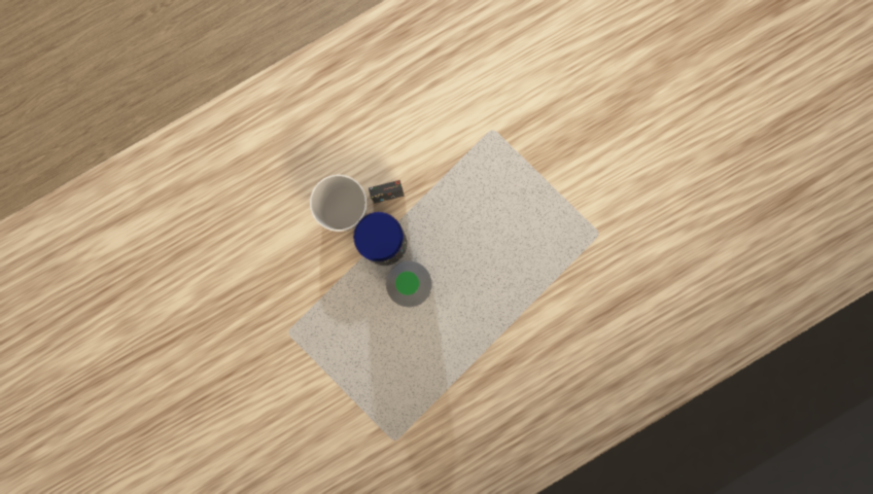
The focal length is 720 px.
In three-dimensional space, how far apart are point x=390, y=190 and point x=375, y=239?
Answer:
9.5 cm.
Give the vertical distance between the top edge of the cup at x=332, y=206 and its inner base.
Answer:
6.1 cm.
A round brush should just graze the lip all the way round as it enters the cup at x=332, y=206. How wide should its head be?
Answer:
7.5 cm.
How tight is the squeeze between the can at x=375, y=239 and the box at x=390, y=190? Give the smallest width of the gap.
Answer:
2.8 cm.
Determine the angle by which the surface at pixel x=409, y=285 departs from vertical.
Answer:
90 degrees.
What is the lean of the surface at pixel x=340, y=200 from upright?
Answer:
90 degrees.
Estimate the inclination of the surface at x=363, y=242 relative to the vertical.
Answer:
89 degrees.
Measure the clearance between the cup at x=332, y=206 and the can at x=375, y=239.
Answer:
0.7 cm.
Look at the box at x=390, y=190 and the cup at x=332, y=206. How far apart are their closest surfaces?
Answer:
0.6 cm.
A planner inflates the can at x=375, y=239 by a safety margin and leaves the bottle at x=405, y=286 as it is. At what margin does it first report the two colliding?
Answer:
1.0 cm.
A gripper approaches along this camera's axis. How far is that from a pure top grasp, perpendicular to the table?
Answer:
4 degrees.
